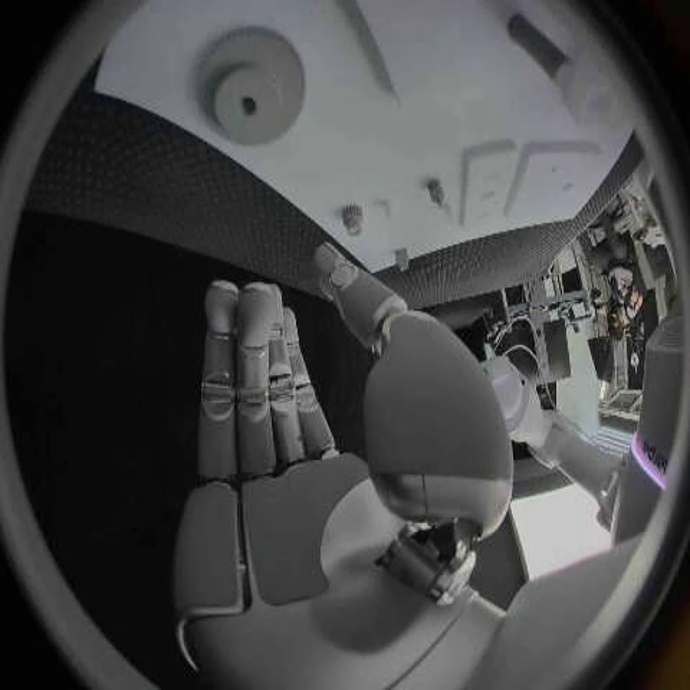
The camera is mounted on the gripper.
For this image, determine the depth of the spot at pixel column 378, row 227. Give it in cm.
22.4
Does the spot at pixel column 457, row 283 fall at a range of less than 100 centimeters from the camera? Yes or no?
yes
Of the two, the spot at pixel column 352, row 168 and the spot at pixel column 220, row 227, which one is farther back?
spot at pixel column 220, row 227
